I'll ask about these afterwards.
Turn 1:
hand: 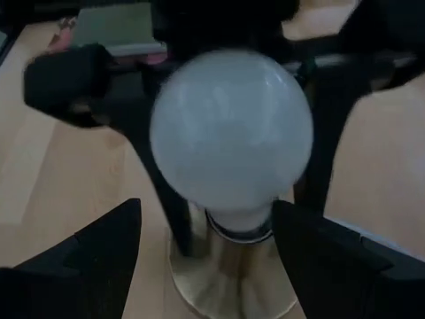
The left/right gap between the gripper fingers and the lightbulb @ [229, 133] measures 7 millimeters to the right.
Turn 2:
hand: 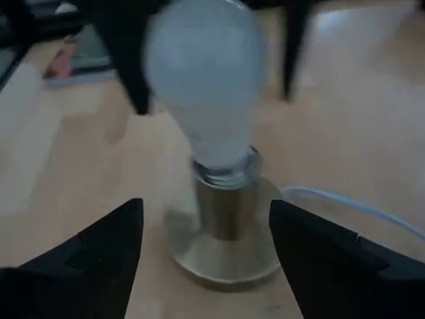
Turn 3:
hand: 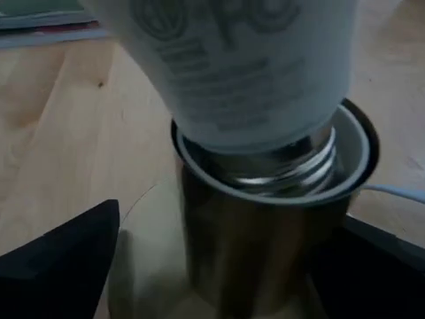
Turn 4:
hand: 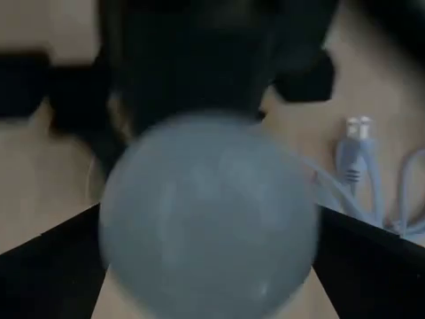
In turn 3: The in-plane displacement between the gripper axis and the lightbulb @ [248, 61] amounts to 0 millimeters to the right and 54 millimeters up.
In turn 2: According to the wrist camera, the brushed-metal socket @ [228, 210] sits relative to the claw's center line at 39 millimeters down.
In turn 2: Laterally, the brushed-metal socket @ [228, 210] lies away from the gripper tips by 20 millimeters to the right.
